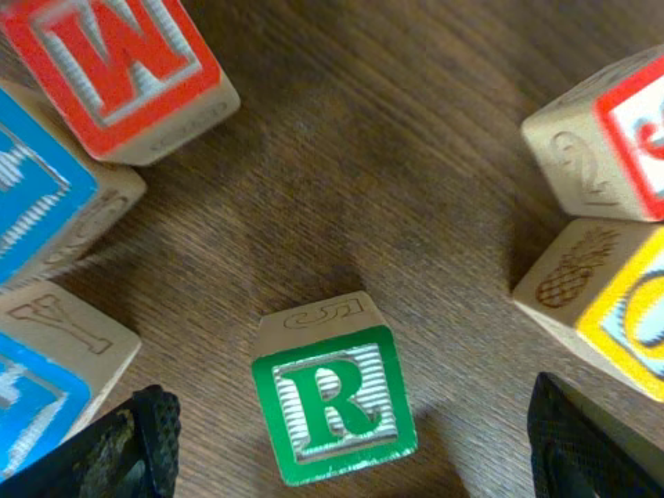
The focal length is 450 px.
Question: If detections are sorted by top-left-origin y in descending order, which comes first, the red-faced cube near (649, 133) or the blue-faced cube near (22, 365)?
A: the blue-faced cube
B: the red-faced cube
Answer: A

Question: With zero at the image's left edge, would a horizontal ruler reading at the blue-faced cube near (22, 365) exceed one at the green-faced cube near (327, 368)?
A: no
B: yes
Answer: A

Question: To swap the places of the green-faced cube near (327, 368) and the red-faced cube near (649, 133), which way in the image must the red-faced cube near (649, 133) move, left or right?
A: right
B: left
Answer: B

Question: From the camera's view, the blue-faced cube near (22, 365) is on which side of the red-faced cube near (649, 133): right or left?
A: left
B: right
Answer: A

